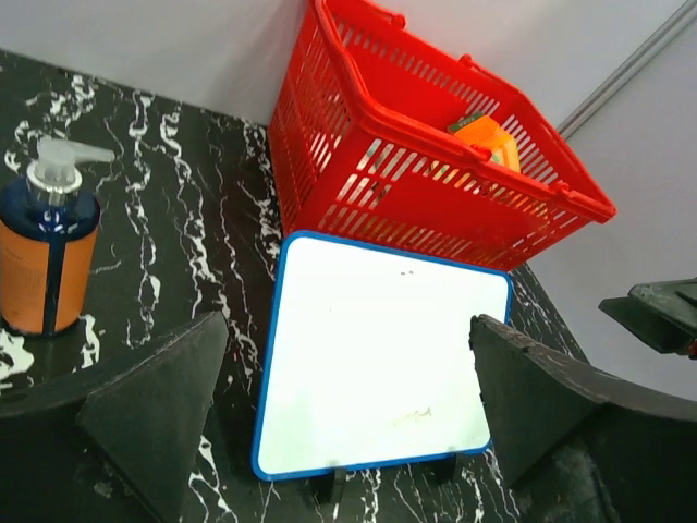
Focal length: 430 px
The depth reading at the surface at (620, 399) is 7.5cm.
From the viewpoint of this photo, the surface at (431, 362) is 44.3cm away.
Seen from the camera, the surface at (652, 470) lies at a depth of 6.4cm.
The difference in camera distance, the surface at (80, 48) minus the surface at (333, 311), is 15.9cm.
